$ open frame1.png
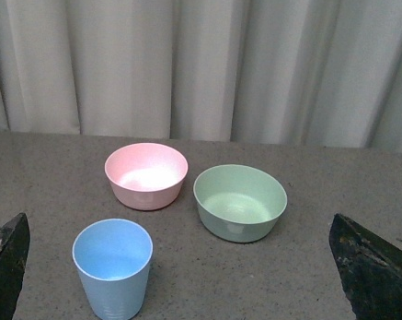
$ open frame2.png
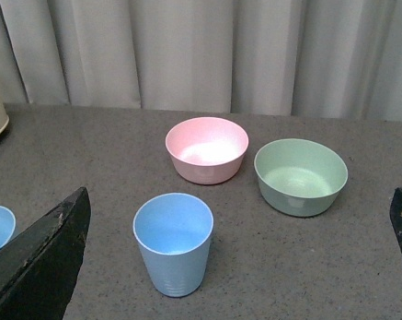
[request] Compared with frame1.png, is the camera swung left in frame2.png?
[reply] yes
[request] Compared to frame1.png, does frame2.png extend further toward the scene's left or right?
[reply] left
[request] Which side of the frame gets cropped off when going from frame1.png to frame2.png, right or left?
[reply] right
